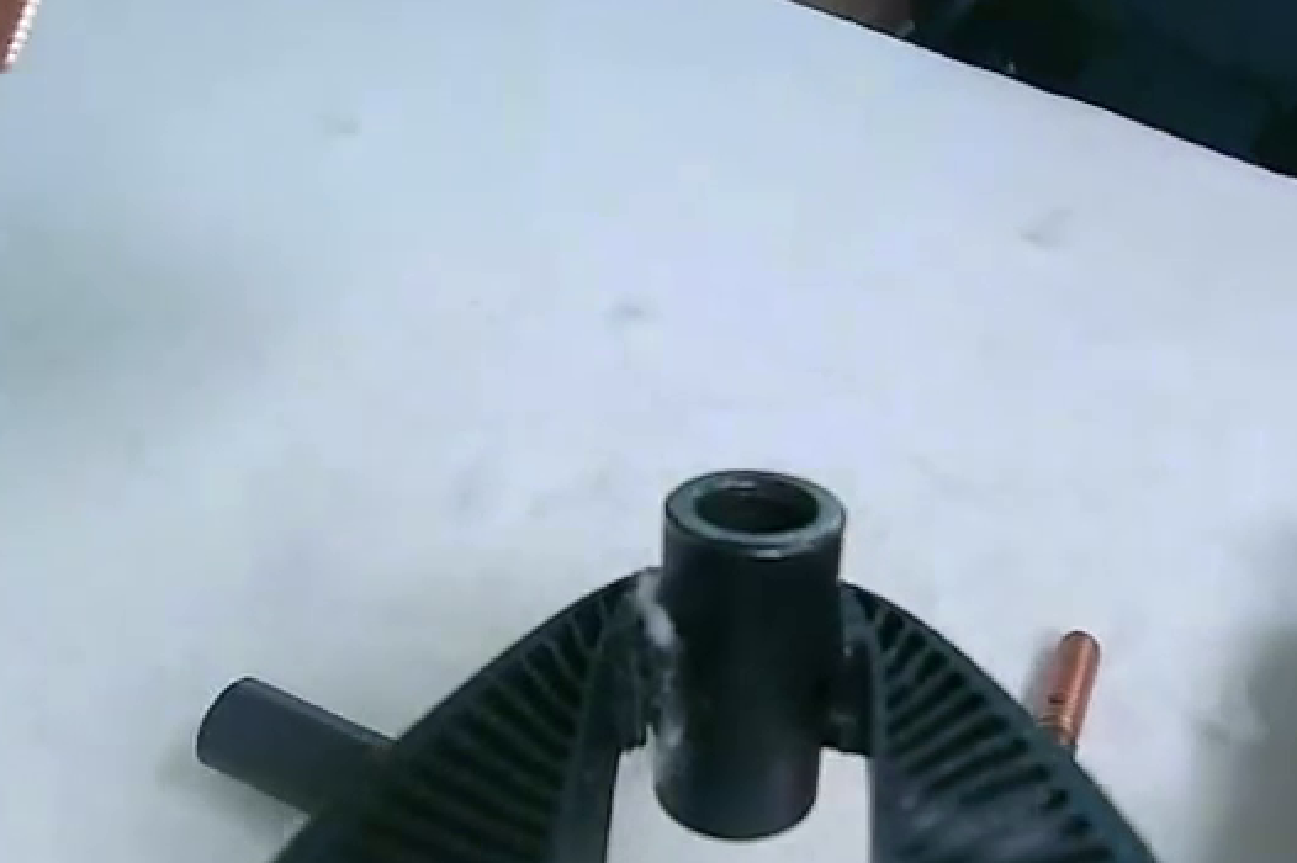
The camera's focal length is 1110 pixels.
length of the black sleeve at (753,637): 1.6 inches
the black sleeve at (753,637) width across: 0.8 inches
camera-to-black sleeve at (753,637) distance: 4.4 inches
